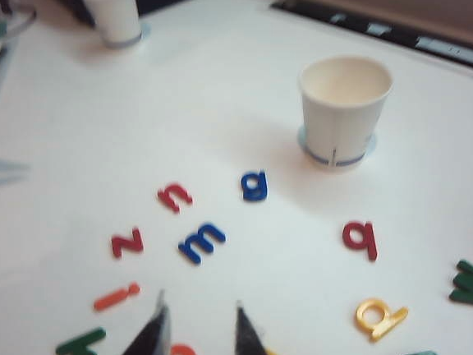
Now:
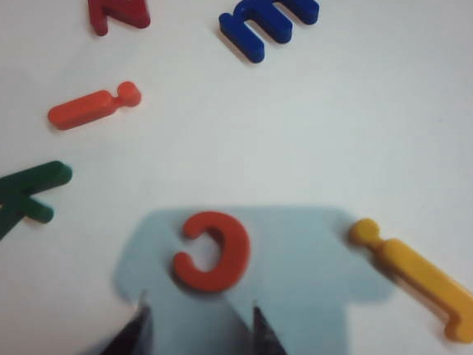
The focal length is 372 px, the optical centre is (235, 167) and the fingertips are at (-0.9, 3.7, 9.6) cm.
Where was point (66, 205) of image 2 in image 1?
[103, 350]
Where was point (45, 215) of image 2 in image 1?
out of view
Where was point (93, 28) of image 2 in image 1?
[114, 255]
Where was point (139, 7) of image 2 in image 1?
[138, 243]
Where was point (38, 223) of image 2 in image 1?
out of view
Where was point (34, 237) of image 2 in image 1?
out of view
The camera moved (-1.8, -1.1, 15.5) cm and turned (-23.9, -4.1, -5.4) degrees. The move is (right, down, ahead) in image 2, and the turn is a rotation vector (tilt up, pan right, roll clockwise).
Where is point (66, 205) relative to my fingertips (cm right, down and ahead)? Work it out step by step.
Match in image 1: (103, 350)
Lens distortion: small
Without the rotation = (103, 350) rotated by (23.9, 4.1, 5.4) degrees = (136, 170)
Disparity in x = 136 − 66 = 70 px
Pixels from centre = 136 − 235 = -99 px
Depth = (focal length × move right − pixels from centre × move ahead) ÷ disparity = (372 × (-1.8) − (-99) × 15.5) ÷ 70 = (-669.6 − (-1534.5)) ÷ 70 = 864.9 ÷ 70 = 12.4 cm
Right of the camera = (x − centre x) × depth ÷ focal length = (66 − 235) × 12.4 ÷ 372 = -5.6 cm
Down from the camera = (y − centre y) × depth ÷ focal length = (205 − 167) × 12.4 ÷ 372 = 1.3 cm
Offset = (right, down, depth) − fingertips = (-5.6, 1.3, 12.4) − (-0.9, 3.7, 9.6) = (-4.7, -2.4, 2.8) cm
If I closed now, would that point be between the fingertips? no
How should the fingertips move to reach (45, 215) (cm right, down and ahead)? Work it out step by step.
Match in image 1: out of view, so can't triangulate
Depth by eye ≈ 12.0 cm
Right of the camera = (x − centre x) × depth ÷ focal length = (45 − 235) × 12.0 ÷ 372 = -6.1 cm
Down from the camera = (y − centre y) × depth ÷ focal length = (215 − 167) × 12.0 ÷ 372 = 1.5 cm
Offset = (right, down, depth) − fingertips = (-6.1, 1.5, 12.0) − (-0.9, 3.7, 9.6) = (-5.2, -2.2, 2.4) cm
If I closed now, would that point be between the fingertips? no
